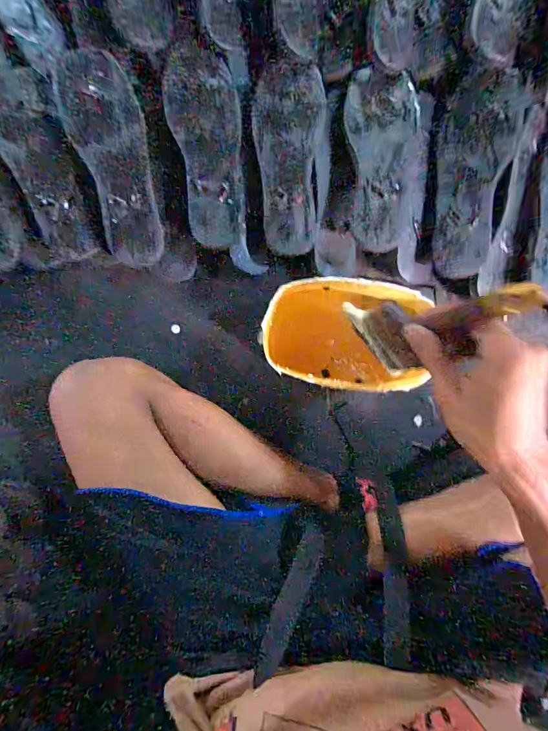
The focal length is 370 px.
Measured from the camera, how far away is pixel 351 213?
0.476 metres

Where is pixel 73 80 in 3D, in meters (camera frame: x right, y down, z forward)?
(-0.246, -0.349, 0.452)

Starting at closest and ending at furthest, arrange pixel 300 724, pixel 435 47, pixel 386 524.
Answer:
1. pixel 300 724
2. pixel 386 524
3. pixel 435 47

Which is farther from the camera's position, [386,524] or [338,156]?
[338,156]

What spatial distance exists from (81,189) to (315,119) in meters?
0.304

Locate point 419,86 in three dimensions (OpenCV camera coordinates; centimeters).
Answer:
(18.4, -35.3, 46.7)

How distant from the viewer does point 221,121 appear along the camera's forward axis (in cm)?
46.4

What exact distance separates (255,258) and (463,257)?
0.266m

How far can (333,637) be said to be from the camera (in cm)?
37.0

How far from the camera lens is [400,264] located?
0.480 meters

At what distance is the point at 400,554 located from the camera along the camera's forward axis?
0.401 metres

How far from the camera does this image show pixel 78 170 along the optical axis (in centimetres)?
44.9

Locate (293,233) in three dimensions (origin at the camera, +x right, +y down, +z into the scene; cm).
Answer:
(2.4, -16.8, 47.0)

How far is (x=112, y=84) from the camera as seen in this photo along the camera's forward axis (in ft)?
1.487

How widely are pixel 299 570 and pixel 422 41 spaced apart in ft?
2.144

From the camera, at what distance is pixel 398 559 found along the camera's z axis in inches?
15.74

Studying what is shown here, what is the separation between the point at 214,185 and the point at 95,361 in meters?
0.259

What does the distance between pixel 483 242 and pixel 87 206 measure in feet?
1.621

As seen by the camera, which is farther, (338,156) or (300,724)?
(338,156)

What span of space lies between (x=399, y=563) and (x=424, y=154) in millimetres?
492

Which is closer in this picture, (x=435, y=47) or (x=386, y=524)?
(x=386, y=524)

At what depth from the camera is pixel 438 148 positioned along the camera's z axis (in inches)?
18.61

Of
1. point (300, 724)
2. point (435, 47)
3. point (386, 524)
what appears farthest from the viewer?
point (435, 47)
